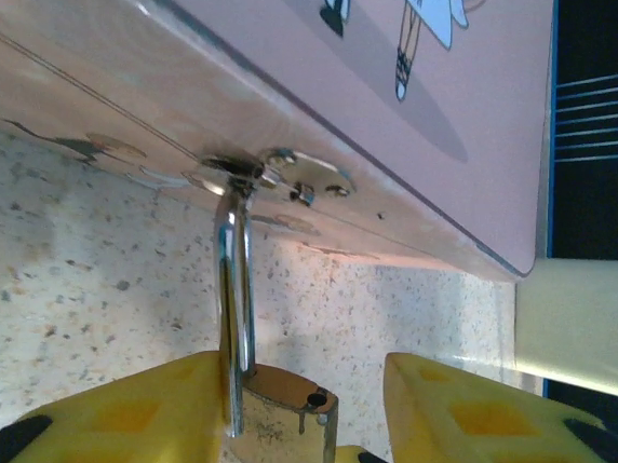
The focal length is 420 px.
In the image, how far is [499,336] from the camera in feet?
1.305

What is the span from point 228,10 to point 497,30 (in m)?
0.110

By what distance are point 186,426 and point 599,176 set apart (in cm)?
65.5

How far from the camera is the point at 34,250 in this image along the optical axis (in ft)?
0.361

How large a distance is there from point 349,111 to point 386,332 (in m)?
0.196

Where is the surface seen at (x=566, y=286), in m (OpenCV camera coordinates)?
(0.246, 0.052, 0.406)

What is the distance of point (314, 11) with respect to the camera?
0.064 meters

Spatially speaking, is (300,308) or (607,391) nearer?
(300,308)

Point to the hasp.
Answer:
(278,167)

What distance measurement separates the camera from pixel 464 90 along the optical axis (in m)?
0.107

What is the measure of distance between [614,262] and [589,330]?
0.068m

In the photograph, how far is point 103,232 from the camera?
0.406 ft

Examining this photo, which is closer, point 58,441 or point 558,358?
point 58,441

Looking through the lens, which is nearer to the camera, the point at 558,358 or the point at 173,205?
the point at 173,205

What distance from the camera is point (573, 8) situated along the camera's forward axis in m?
0.604

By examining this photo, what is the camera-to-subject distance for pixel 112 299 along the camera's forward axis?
0.126m

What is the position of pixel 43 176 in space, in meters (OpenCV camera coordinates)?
(-0.072, -0.015, 0.111)

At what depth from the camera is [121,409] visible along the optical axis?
2.78 inches
